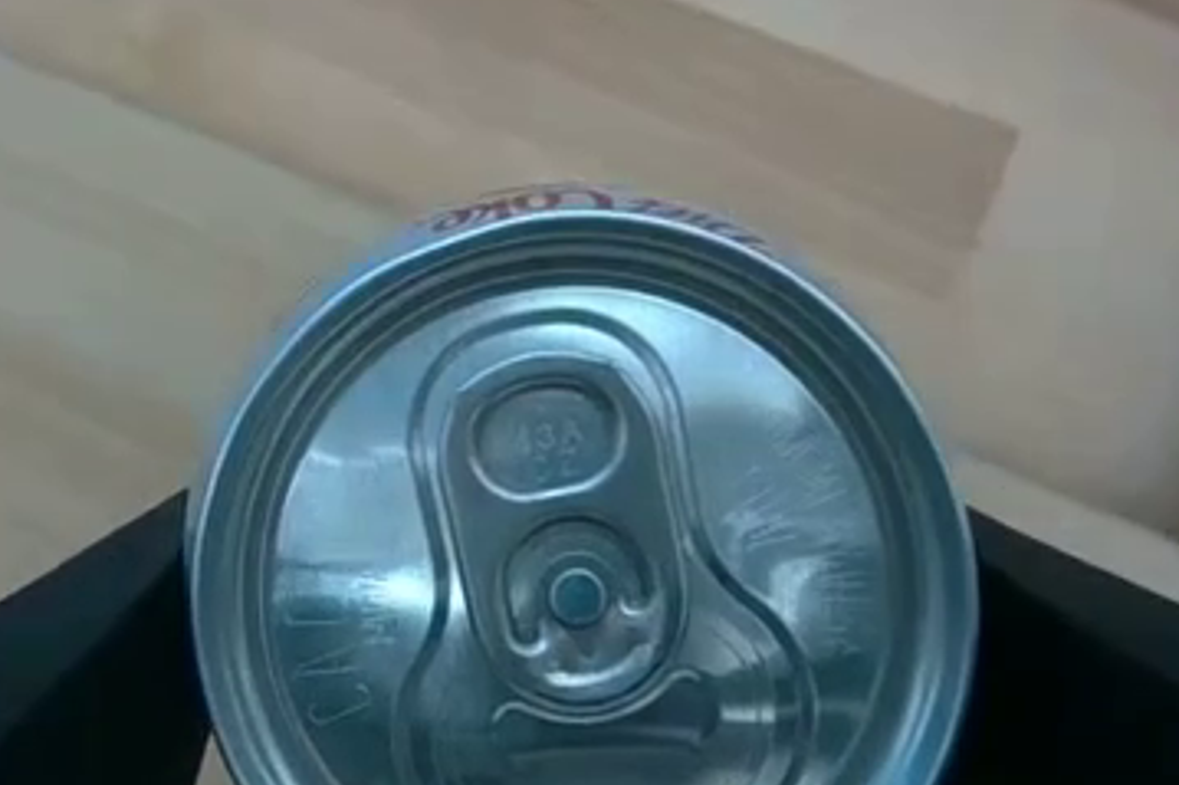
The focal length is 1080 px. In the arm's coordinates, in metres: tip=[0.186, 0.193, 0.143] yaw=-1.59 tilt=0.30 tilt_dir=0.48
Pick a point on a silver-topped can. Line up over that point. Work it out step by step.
Silver-topped can: at (586, 566)
Where the gripper would land: (571, 549)
Offset right in the image: about 0.002 m
Offset up in the image: about 0.004 m
Image right, in the arm's axes = (cos(yaw), sin(yaw)) = (cos(-1.59), sin(-1.59)) = (-0.019, -1.000)
Image up, in the arm's axes = (-sin(yaw), cos(yaw)) = (1.000, -0.019)
Move = offset right * image right + offset up * image up = 0.002 * (-0.019, -1.000) + 0.004 * (1.000, -0.019) = (0.004, -0.002) m
Goal = tip + move = (0.186, 0.193) + (0.004, -0.002) = (0.190, 0.191) m
Length of the move = sqrt(0.004^2 + (-0.002)^2) = 0.004 m
Lined up before moving (within 0.02 m)? 0.004 < 0.02, so yes
